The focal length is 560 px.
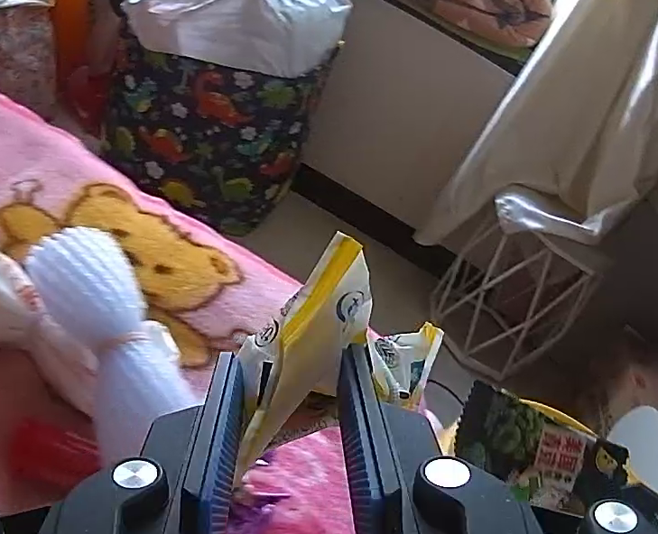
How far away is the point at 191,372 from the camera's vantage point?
0.360 meters

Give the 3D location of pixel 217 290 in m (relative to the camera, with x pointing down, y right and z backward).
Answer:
(0.018, -0.084, -0.415)

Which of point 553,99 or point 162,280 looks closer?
point 162,280

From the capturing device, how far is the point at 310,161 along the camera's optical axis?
1.623 meters

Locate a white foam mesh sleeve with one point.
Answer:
[114,315]

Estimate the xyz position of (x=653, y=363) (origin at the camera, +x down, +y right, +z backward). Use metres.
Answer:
(0.246, 0.814, -1.204)

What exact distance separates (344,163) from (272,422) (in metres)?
1.533

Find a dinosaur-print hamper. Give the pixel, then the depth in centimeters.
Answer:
(213, 116), 115.2 centimeters

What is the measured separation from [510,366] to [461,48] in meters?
0.853

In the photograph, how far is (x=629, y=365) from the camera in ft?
3.858

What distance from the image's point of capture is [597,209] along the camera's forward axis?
1213 millimetres

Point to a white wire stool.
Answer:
[520, 288]

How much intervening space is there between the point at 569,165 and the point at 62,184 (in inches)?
48.19

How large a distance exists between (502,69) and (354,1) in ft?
1.435

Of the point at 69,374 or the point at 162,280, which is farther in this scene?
the point at 162,280

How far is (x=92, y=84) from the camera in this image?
143.6cm

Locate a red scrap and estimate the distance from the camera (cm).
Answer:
[41,450], 23.4 cm

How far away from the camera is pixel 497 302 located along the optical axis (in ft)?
5.000

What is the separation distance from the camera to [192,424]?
0.093m

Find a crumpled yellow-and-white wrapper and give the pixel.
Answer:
(308, 328)

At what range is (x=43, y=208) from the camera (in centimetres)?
37.5

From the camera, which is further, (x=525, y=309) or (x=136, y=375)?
(x=525, y=309)
